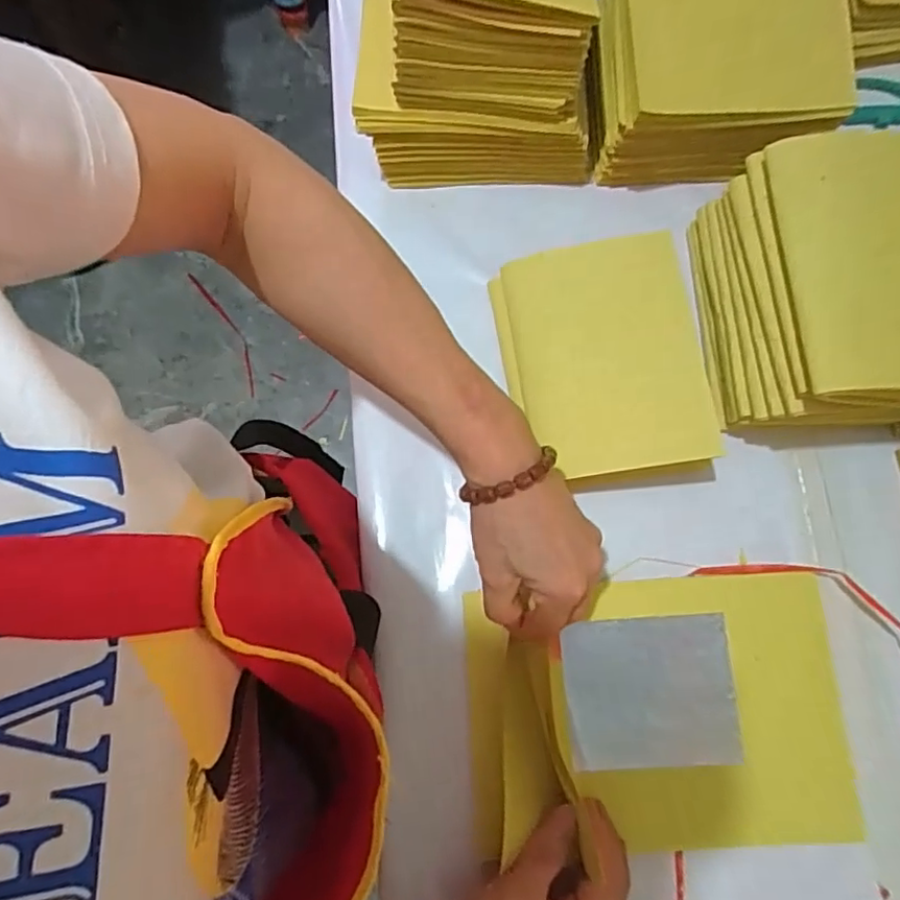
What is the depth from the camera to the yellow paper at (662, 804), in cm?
37.8
